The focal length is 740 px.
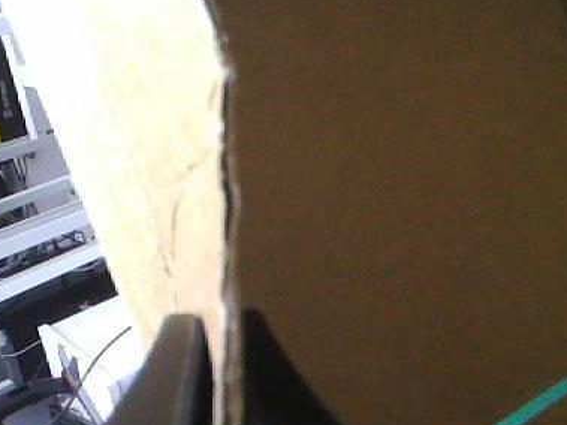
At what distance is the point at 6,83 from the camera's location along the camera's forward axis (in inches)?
117.26

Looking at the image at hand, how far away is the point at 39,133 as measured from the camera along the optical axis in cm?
293.6

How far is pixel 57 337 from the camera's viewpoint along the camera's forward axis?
185.0cm

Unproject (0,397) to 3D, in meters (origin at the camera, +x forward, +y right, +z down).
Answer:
(1.707, -0.659, 0.432)

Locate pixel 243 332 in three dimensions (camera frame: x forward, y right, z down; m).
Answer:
(0.107, -0.006, 0.017)

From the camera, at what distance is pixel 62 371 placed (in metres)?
1.823

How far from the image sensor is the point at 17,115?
305.3cm

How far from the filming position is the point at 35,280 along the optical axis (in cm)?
200.8

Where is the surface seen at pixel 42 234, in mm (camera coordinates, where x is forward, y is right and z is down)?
(1964, -652, 60)

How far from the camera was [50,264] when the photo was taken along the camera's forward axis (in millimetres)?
2051

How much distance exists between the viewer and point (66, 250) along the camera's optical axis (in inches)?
86.86

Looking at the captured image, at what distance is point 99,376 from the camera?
1633 mm
